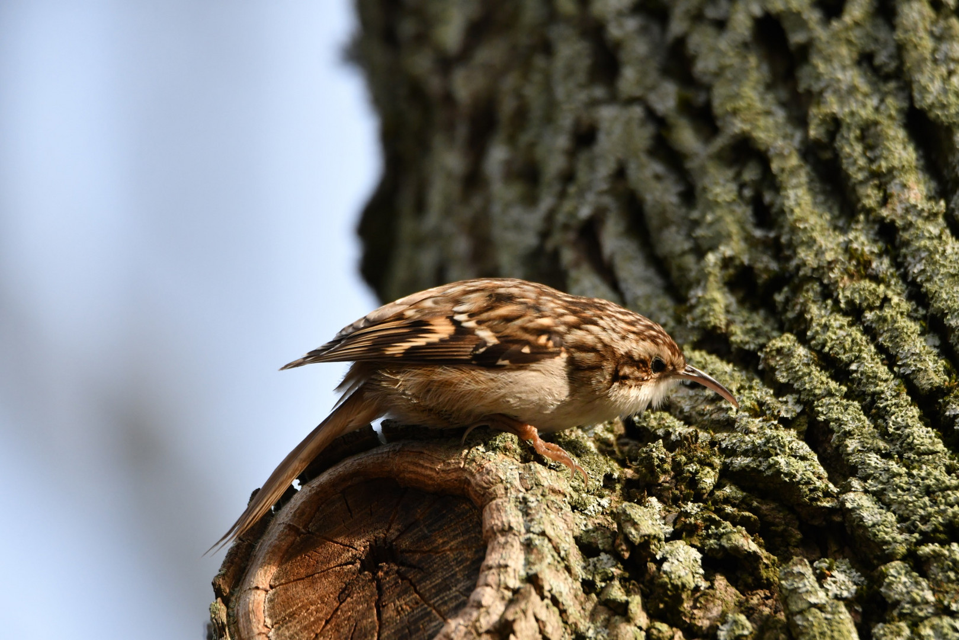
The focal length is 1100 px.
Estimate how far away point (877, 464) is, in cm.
20.6
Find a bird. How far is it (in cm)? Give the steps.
Location: (490, 370)
Opposite edges: (214, 547), (670, 340)
Apparent size = sqrt((670 - 214)^2 + (547 - 340)^2) = 501 px
Actual size ≈ 10.8 cm
Depth = focal length * actual size / apparent size = 1100 * 10.8 / 501 = 23.7 cm
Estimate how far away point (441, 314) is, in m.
0.240
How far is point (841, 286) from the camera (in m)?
0.238
